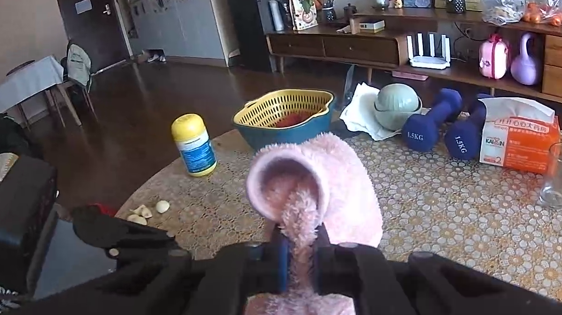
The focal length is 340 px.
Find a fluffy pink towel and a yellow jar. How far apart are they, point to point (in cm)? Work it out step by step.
Fluffy pink towel: pixel (321, 193), depth ~ 13.4 cm
Yellow jar: pixel (193, 145), depth ~ 59.2 cm
Offset across the image ~ 20.1 cm
Depth offset = 59.2 - 13.4 = 45.8 cm
Total distance = sqrt(offset across the image**2 + depth offset**2) = sqrt(20.1**2 + 45.8**2) = 50.0 cm
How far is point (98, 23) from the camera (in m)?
4.41
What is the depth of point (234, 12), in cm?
281.5
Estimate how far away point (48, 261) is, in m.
0.17
